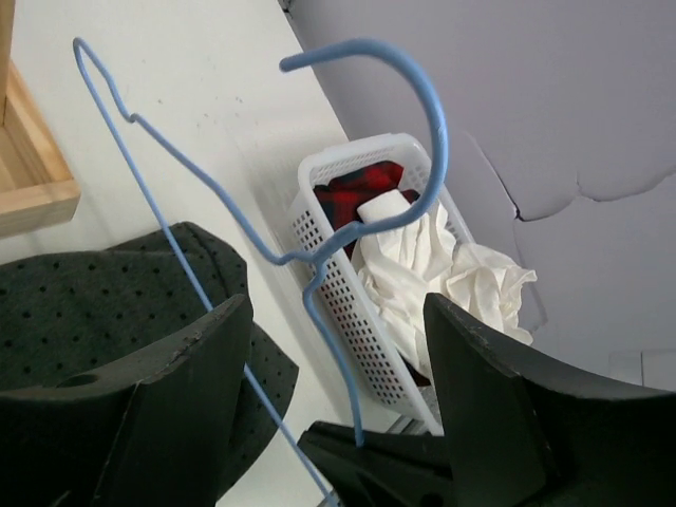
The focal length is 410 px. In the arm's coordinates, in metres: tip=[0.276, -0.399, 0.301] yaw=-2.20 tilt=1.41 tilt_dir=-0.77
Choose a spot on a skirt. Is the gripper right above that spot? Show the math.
Skirt: pixel (85, 306)
Going straight down, the gripper lands at: (124, 395)
Error right in the picture ≈ -0.053 m
Error up in the picture ≈ 0.052 m
Picture right, in the arm's axes = (cos(yaw), sin(yaw)) = (cos(-2.20), sin(-2.20)) = (-0.589, -0.808)
Picture up, in the arm's axes = (-sin(yaw), cos(yaw)) = (0.808, -0.589)
Move = error right × picture right + error up × picture up = -0.053 × (-0.589, -0.808) + 0.052 × (0.808, -0.589) = (0.073, 0.012) m
Goal = tip + move = (0.276, -0.399) + (0.073, 0.012) = (0.349, -0.387) m
Length of the move = √(0.073² + 0.012²) = 0.074 m
Lined up (within 0.02 m)? 0.074 ≥ 0.02, so no
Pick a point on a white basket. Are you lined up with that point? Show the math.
White basket: pixel (343, 285)
Going straight down, the gripper lands at: (124, 395)
Error right in the picture ≈ 0.184 m
Error up in the picture ≈ 0.125 m
Picture right, in the arm's axes = (cos(yaw), sin(yaw)) = (cos(-2.20), sin(-2.20)) = (-0.589, -0.808)
Picture up, in the arm's axes = (-sin(yaw), cos(yaw)) = (0.808, -0.589)
Move = error right × picture right + error up × picture up = 0.184 × (-0.589, -0.808) + 0.125 × (0.808, -0.589) = (-0.007, -0.222) m
Goal = tip + move = (0.276, -0.399) + (-0.007, -0.222) = (0.269, -0.621) m
Length of the move = √((-0.007)² + (-0.222)²) = 0.222 m
Lined up (within 0.02 m)? 0.222 ≥ 0.02, so no
